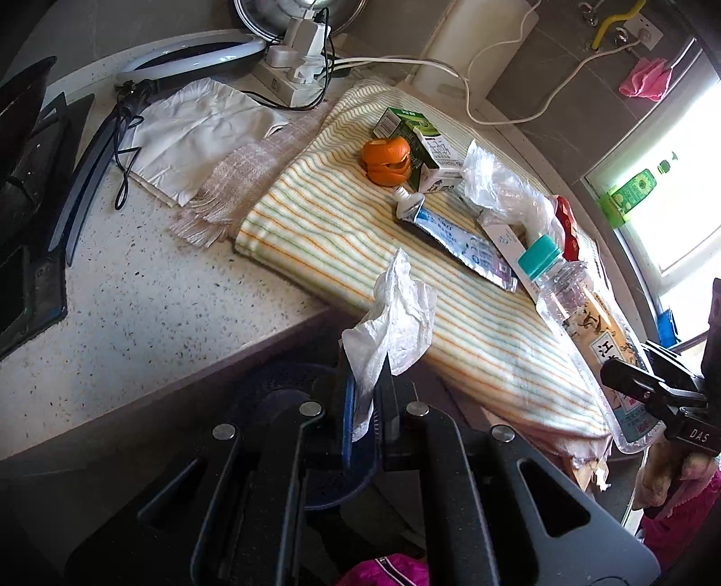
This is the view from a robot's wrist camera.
Q1. Report the depth value at pixel x=495, y=418. (in inches) Roughly is fine.
A1. 9 inches.

Q2. What's the depth of pixel x=410, y=352 in this frame, in inches? Roughly is fine.
A2. 6 inches.

Q3. camera to pixel x=303, y=59 distance pls
(in inches) Roughly is fine.
A3. 11 inches.

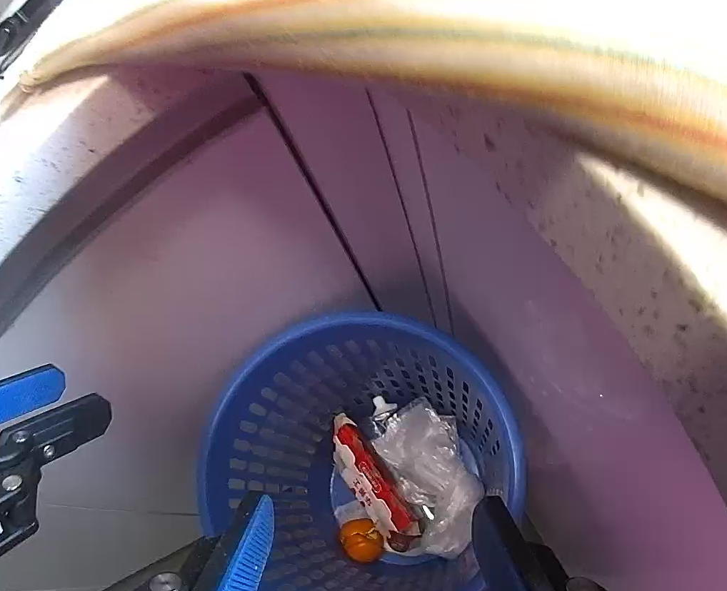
Q4. Report the depth value at pixel x=348, y=38. (in inches) Roughly is fine.
A4. 3 inches.

Q5. What's the depth of pixel x=179, y=33 in this frame, in inches? Roughly is fine.
A5. 4 inches.

Q6. camera to pixel x=249, y=374 distance pls
(in inches) Roughly is fine.
A6. 14 inches.

